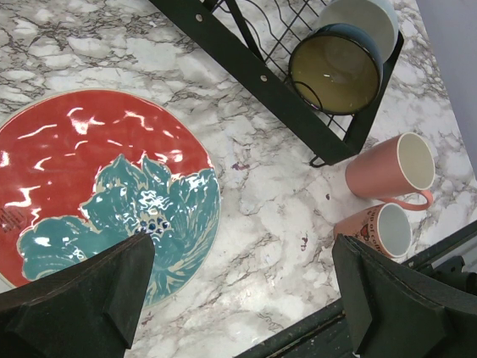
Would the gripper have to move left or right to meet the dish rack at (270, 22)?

right

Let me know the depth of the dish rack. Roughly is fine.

approximately 0.48 m

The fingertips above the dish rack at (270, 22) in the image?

no

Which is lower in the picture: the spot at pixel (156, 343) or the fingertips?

the spot at pixel (156, 343)

